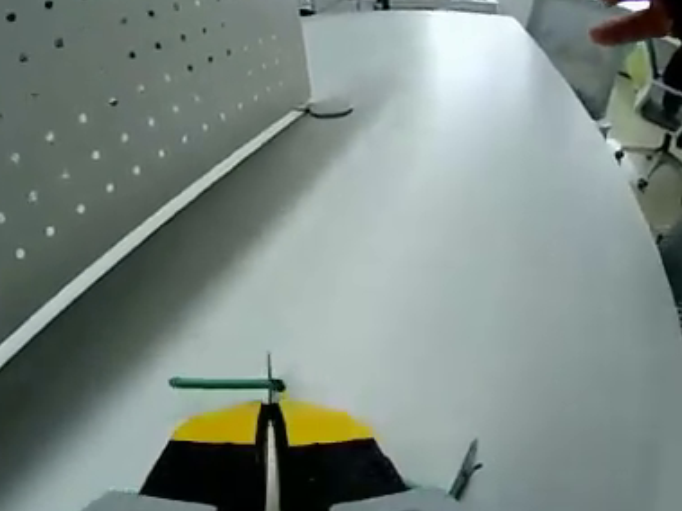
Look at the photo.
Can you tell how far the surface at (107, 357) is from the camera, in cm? Somewhere near 17.0 centimetres.
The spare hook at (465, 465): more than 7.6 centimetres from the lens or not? yes
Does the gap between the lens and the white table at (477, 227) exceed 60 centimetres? no
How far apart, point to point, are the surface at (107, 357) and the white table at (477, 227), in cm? ~23.4 centimetres
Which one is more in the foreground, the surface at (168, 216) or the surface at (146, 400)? The surface at (146, 400) is closer.
